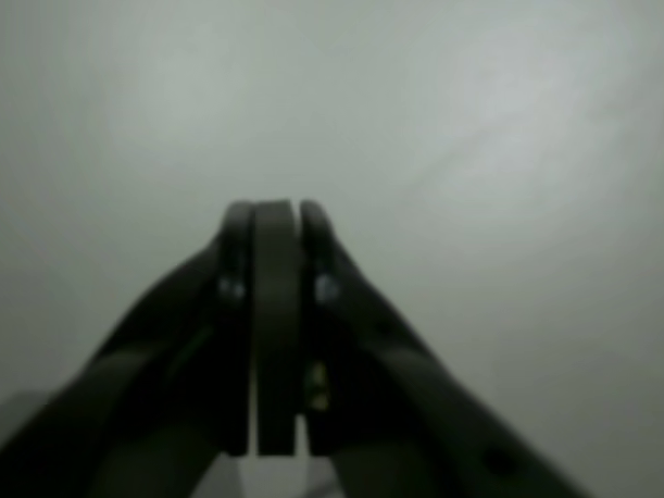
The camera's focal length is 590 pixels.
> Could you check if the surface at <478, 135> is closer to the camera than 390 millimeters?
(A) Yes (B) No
A
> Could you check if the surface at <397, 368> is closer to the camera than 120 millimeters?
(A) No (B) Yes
B
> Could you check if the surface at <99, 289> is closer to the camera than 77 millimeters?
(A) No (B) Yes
A
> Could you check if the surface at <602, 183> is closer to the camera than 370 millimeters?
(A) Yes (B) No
A
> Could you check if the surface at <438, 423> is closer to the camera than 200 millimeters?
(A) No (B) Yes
B
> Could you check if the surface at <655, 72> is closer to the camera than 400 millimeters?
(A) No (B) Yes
B
